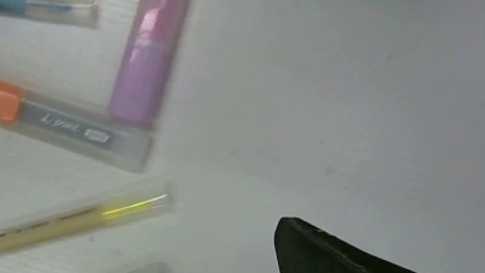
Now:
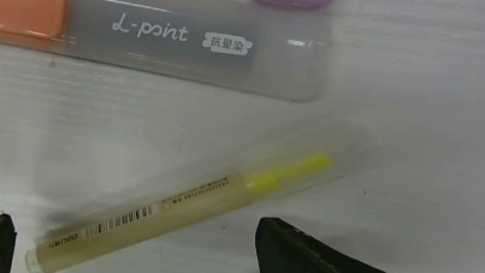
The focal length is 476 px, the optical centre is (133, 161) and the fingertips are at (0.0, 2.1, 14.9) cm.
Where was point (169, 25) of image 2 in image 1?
[69, 122]
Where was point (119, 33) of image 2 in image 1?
[44, 123]
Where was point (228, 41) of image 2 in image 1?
[97, 134]
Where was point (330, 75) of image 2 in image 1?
[150, 161]
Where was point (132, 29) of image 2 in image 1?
[51, 122]
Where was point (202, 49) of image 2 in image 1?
[84, 137]
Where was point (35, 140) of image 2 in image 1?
out of view
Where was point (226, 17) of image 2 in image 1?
[98, 122]
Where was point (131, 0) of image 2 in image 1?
[52, 107]
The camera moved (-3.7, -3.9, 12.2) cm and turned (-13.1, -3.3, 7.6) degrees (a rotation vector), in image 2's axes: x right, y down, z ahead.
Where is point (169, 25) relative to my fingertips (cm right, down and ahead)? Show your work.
Match in image 1: (69, 122)
Lens distortion: small
With the camera's turn undone = (69, 122) rotated by (13.1, 3.3, -7.6) degrees = (82, 17)
Shift in x = 82 − 169 = -87 px
Pixels from centre = 82 − 133 = -51 px
Depth = (focal length × move right − pixels from centre × move ahead) / shift = (476 × (-3.7) − (-51) × 12.2) / (-87) = (-1761.2 − (-622.2)) / (-87) = -1139 / (-87) = 13.1 cm
Right of the camera = (x − centre x) × depth / focal length = (169 − 133) × 13.1 / 476 = 1.0 cm
Down from the camera = (y − centre y) × depth / focal length = (25 − 161) × 13.1 / 476 = -3.7 cm
From the fingertips = (right, down, depth) − fingertips = (1.0, -3.7, 13.1) − (0.0, 2.1, 14.9) = (1.0, -5.8, -1.8) cm
Between the fingers? no
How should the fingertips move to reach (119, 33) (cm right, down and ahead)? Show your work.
Match in image 1: (44, 123)
Lens distortion: small
With the camera's turn undone = (44, 123) rotated by (13.1, 3.3, -7.6) degrees = (57, 22)
Shift in x = 57 − 119 = -62 px
Pixels from centre = 57 − 133 = -76 px
Depth = (focal length × move right − pixels from centre × move ahead) / shift = (476 × (-3.7) − (-76) × 12.2) / (-62) = (-1761.2 − (-927.2)) / (-62) = -834 / (-62) = 13.5 cm
Right of the camera = (x − centre x) × depth / focal length = (119 − 133) × 13.5 / 476 = -0.4 cm
Down from the camera = (y − centre y) × depth / focal length = (33 − 161) × 13.5 / 476 = -3.6 cm
From the fingertips = (right, down, depth) − fingertips = (-0.4, -3.6, 13.5) − (0.0, 2.1, 14.9) = (-0.4, -5.7, -1.4) cm
Between the fingers? no
